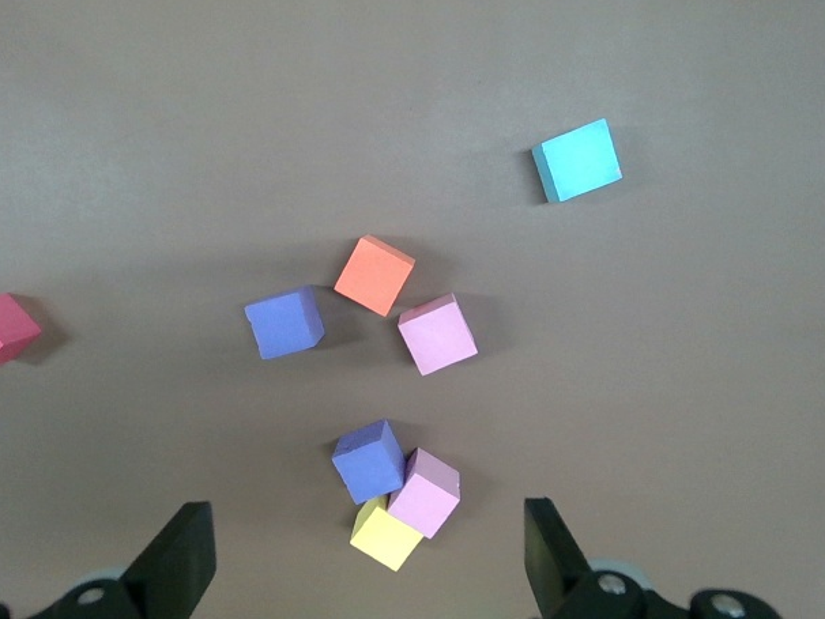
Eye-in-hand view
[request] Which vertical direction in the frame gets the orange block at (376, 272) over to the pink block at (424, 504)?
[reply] Down.
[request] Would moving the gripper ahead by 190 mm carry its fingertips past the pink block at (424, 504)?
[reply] Nope.
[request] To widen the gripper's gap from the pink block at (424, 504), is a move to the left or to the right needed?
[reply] Left.
